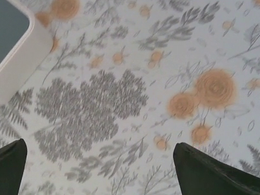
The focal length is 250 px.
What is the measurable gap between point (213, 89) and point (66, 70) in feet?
0.594

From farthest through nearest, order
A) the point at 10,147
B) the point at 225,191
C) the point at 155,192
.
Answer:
the point at 155,192
the point at 10,147
the point at 225,191

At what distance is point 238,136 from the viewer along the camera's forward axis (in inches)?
11.57

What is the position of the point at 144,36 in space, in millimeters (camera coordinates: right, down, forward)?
(17, -76, 326)

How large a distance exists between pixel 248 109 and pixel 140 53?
5.48 inches

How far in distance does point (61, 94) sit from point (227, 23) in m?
0.219

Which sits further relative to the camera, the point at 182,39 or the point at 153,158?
the point at 182,39

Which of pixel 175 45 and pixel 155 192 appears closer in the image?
pixel 155 192

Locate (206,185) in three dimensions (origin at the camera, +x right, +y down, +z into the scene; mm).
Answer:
(31, 36, 104)

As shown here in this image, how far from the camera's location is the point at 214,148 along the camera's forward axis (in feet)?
0.964

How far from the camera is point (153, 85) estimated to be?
313mm

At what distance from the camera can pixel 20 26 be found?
0.279 meters

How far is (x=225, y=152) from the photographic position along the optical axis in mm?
292

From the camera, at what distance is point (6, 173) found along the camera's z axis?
112 millimetres

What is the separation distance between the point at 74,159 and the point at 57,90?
0.092 metres

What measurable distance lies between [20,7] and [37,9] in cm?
6.9

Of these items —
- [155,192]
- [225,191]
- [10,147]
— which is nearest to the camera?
[225,191]

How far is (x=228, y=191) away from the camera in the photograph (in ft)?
0.284

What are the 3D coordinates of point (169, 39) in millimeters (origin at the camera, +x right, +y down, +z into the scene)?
(47, -70, 322)

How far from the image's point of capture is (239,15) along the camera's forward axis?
31.9 centimetres

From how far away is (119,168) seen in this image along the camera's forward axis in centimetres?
29.8

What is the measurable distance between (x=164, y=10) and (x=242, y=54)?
0.106 metres
